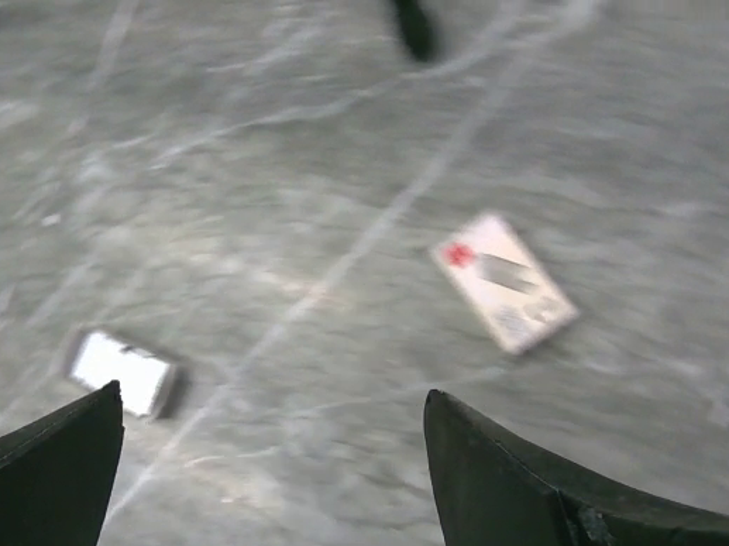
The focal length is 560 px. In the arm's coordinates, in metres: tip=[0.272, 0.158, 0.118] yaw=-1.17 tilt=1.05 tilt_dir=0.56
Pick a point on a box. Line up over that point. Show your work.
Box: pixel (504, 281)
Spot straight below the gripper: (345, 411)
Gap right in the image ~ 0.070 m
Gap up in the image ~ 0.052 m
Image right, in the arm's axes = (cos(yaw), sin(yaw)) = (cos(-1.17), sin(-1.17)) = (0.390, -0.921)
Image up, in the arm's axes = (-sin(yaw), cos(yaw)) = (0.921, 0.390)
Move = gap right * image right + gap up * image up = 0.070 * (0.390, -0.921) + 0.052 * (0.921, 0.390) = (0.075, -0.044) m
New position = tip + move = (0.272, 0.158) + (0.075, -0.044) = (0.347, 0.114) m
Length of the move = sqrt(0.075**2 + (-0.044)**2) = 0.087 m
Lined up before the move (within 0.02 m)? 0.087 >= 0.02, so no
